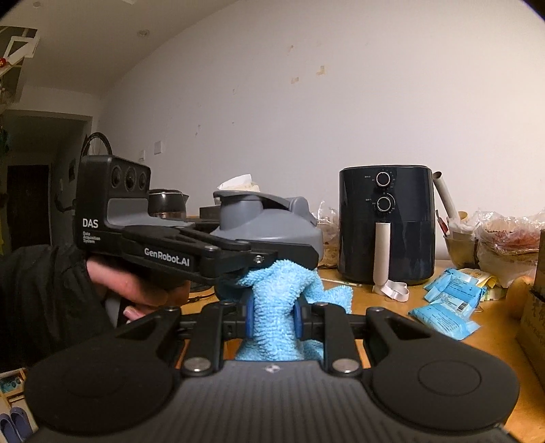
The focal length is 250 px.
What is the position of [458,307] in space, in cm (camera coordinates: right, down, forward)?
(33.3, 13.7, 34.4)

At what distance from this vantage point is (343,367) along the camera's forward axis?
56 mm

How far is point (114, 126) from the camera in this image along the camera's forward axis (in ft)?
6.392

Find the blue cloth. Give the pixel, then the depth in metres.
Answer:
(276, 306), 0.115 metres

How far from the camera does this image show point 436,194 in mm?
754

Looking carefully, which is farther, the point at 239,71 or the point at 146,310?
the point at 239,71

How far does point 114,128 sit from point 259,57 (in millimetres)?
1638

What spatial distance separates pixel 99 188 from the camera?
5.92 inches

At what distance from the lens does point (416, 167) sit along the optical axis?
51.2cm

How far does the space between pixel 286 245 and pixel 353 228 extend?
47.1 centimetres

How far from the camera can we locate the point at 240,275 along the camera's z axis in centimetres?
14.5

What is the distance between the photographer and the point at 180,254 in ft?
0.413

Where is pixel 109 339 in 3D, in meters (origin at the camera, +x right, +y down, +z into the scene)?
(-0.050, 0.033, 0.061)

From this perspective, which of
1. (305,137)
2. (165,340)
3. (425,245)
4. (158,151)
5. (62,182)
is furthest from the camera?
(62,182)

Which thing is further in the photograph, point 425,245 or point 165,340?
point 425,245

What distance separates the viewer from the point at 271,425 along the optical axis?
1.52 inches

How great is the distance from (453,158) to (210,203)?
1.230 m

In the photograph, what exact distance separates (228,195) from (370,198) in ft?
1.503
